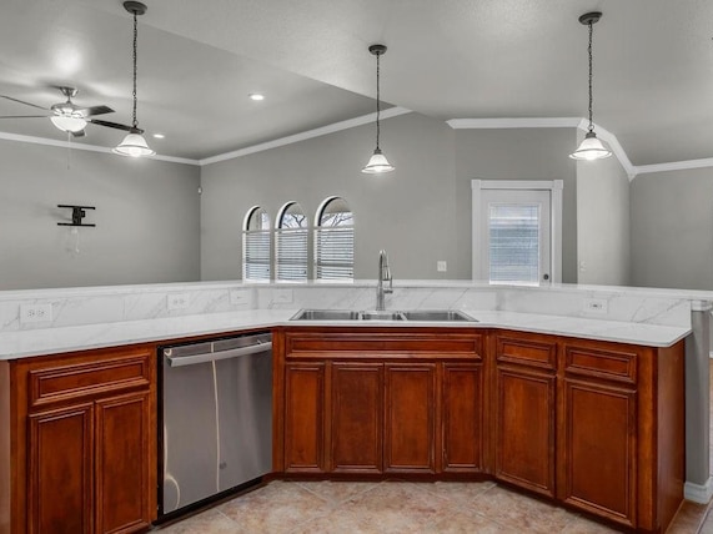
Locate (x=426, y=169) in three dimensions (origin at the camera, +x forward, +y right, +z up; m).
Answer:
(5.08, 0.77, 1.07)

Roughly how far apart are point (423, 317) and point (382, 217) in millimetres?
2541

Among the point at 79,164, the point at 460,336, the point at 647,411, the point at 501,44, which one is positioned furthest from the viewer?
the point at 79,164

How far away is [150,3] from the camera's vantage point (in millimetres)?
2537

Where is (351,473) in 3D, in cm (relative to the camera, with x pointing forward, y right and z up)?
(263, -3, -117)

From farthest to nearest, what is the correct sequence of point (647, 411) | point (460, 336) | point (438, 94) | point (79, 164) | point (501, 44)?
point (79, 164) > point (438, 94) > point (501, 44) > point (460, 336) > point (647, 411)

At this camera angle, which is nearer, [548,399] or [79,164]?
[548,399]

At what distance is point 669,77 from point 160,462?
4.47m

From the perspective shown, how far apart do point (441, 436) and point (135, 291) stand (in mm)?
1913

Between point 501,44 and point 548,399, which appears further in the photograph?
point 501,44

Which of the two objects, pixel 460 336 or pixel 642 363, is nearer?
pixel 642 363

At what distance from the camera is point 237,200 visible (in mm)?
7522

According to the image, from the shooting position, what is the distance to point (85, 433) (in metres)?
1.94

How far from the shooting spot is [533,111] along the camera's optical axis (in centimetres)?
454

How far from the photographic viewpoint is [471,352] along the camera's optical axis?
8.52 feet

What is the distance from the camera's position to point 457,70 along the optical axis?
3548 mm

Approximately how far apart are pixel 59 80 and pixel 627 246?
7002mm

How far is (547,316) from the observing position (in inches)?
111

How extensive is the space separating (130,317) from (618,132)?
17.7 feet

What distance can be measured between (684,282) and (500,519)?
543cm

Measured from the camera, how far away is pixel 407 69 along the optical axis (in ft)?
11.6

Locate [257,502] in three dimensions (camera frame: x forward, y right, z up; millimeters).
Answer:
(2458, -522, -1245)

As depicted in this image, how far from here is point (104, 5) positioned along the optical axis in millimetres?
2648
